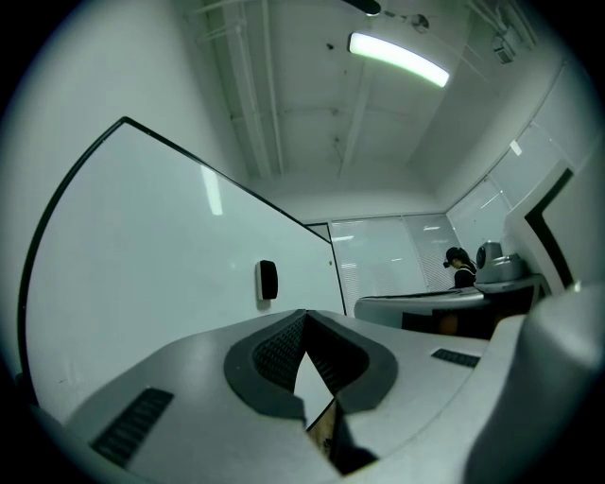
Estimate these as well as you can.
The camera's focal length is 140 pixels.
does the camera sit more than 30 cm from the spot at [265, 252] Yes.
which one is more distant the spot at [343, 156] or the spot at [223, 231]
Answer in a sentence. Of the two, the spot at [343, 156] and the spot at [223, 231], the farther is the spot at [343, 156].
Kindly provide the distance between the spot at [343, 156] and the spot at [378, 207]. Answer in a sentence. In the real scene, the spot at [343, 156] and the spot at [378, 207] are separated by 107.1 cm, point to point.
